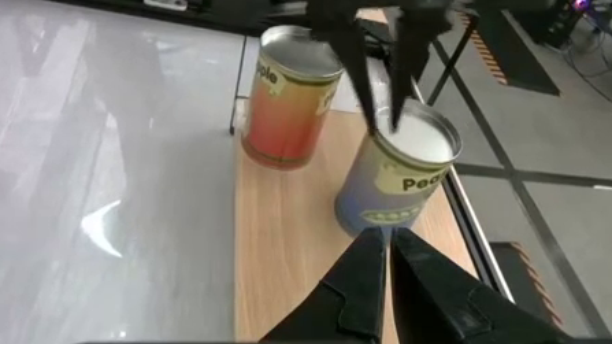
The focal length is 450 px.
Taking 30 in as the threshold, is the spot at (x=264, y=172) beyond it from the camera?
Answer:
No.
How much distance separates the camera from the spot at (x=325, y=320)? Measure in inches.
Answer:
The depth is 2.5 in.
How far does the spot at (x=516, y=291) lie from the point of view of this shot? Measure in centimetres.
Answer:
146.8 cm from the camera.
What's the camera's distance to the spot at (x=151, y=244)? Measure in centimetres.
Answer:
Approximately 36.5 cm.
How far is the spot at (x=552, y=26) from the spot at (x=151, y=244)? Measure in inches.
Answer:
Somewhere around 145.0 in.
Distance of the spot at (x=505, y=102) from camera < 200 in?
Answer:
Yes.
